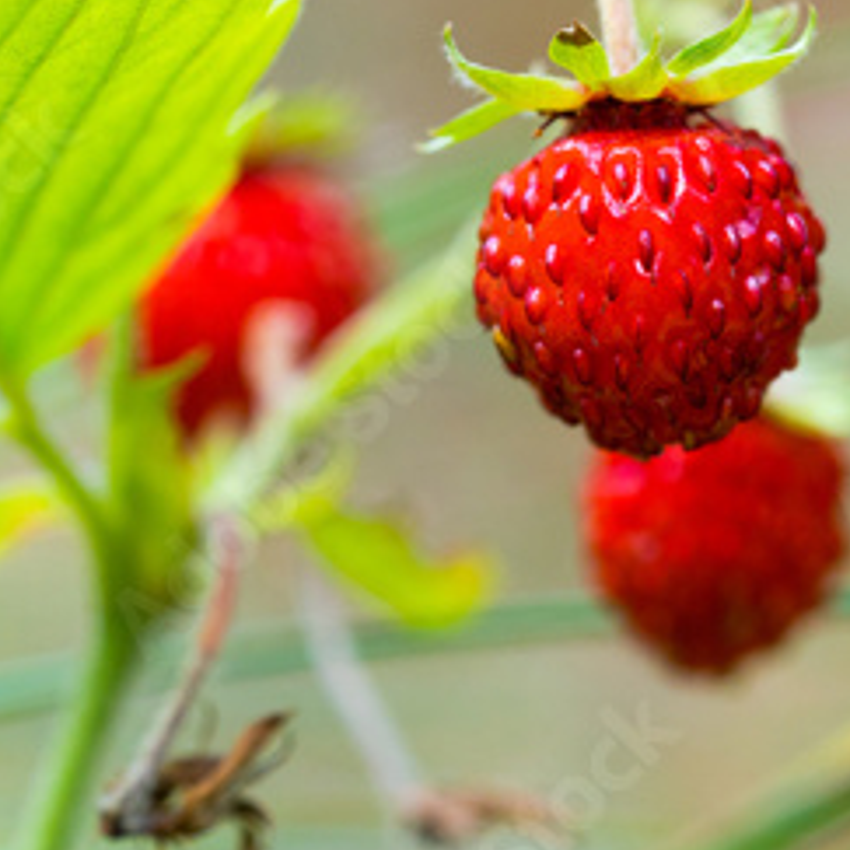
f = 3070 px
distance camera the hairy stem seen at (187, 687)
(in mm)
107 mm
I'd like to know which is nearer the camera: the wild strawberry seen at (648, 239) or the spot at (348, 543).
the wild strawberry seen at (648, 239)
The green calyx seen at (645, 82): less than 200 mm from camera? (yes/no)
yes
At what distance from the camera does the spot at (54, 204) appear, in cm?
10.4 cm
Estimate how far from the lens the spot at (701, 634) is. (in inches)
4.8 in
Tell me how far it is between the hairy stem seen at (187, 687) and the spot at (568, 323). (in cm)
2.3 cm
